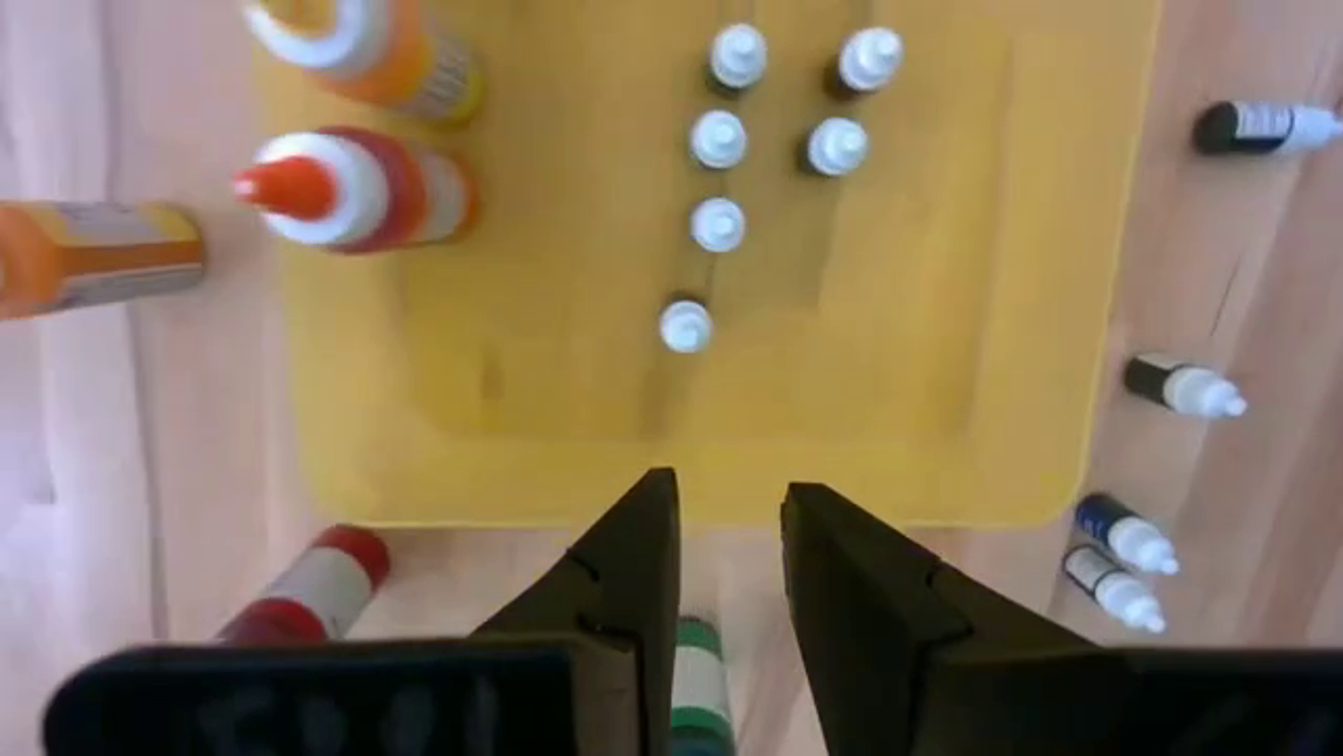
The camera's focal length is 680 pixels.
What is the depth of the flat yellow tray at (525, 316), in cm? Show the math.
Real span: about 33.2 cm
Edges: (282, 263), (1117, 263)
Span in the image = 1117 - 282 = 835 px
Depth = focal length * real span / span in the image = 680 * 33.2 / 835 = 27.0 cm
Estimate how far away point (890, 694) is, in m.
0.069
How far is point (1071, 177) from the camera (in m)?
0.262
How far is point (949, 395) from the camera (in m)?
0.283
